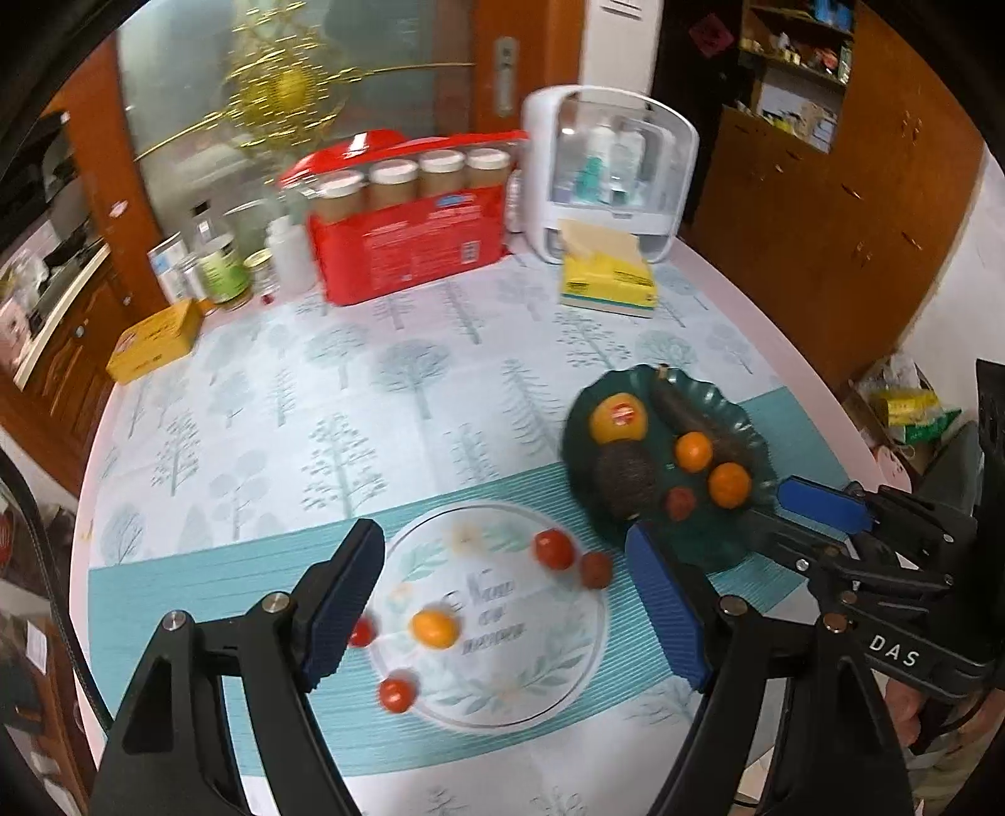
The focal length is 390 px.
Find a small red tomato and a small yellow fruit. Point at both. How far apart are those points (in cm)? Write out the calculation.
Small red tomato: at (553, 548), depth ≈ 29.7 cm
Small yellow fruit: at (438, 630), depth ≈ 25.4 cm
Offset in the image plane ≈ 10.3 cm
Depth offset = 29.7 − 25.4 = 4.3 cm
Total distance = √(offset in the image plane² + depth offset²) = √(10.3² + 4.3²) = 11.2 cm
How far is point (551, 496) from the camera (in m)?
0.352
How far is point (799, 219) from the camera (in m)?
1.218
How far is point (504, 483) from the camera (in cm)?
35.9
